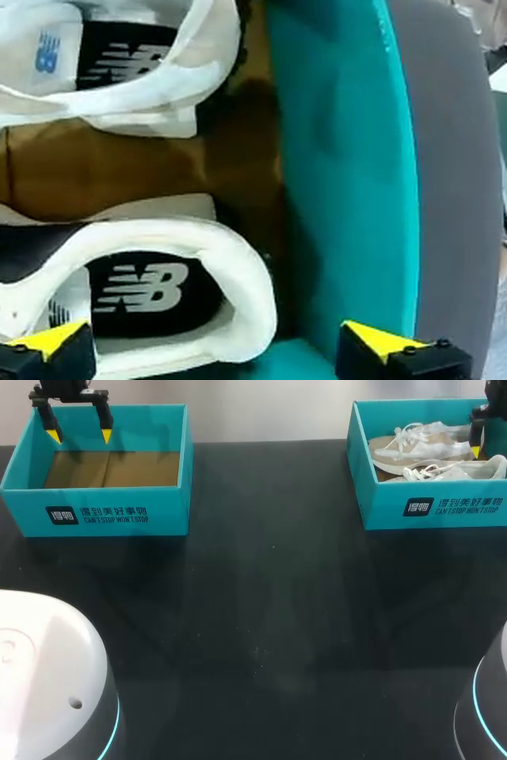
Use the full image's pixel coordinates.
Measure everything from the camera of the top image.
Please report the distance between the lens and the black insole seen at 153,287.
around 18.9 centimeters
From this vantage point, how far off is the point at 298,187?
around 24.0 centimeters
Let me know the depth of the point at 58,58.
around 14.3 centimeters
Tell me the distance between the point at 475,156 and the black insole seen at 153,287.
around 37.2 centimeters
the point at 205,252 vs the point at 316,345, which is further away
the point at 316,345
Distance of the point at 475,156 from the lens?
around 34.4 centimeters
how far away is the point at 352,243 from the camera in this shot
around 18.2 centimeters
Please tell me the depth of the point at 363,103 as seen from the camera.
around 15.9 centimeters
